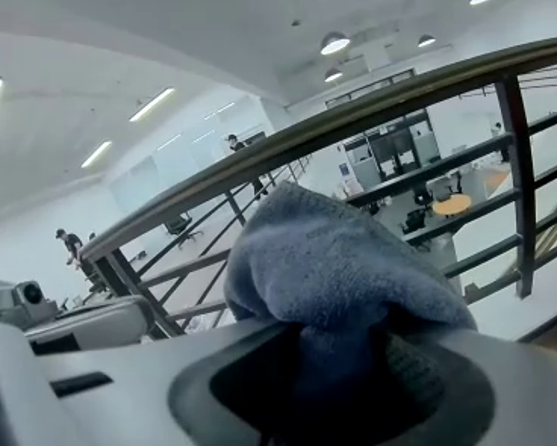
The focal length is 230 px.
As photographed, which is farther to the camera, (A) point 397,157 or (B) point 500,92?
(A) point 397,157

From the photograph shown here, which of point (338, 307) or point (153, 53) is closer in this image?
point (338, 307)

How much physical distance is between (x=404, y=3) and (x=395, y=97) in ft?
19.597

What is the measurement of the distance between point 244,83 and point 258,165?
3.629 metres

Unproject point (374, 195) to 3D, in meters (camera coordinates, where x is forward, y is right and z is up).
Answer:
(0.591, 0.264, 0.074)

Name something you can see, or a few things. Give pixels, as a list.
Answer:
- cloth (329,265)

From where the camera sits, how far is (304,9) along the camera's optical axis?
3.266 meters

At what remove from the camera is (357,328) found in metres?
0.093

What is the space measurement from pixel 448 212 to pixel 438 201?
0.740 m

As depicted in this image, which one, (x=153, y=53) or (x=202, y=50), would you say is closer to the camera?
(x=153, y=53)

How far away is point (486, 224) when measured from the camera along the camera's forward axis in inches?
76.32

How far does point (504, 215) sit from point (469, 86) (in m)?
2.511

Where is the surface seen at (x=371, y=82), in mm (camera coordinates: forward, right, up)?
(6634, 3102, 4936)

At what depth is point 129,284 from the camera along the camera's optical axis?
89.9 cm

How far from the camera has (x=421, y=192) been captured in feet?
20.915

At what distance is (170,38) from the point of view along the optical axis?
65.69 inches

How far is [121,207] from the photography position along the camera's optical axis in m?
6.918

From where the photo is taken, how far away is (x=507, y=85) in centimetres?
36.6
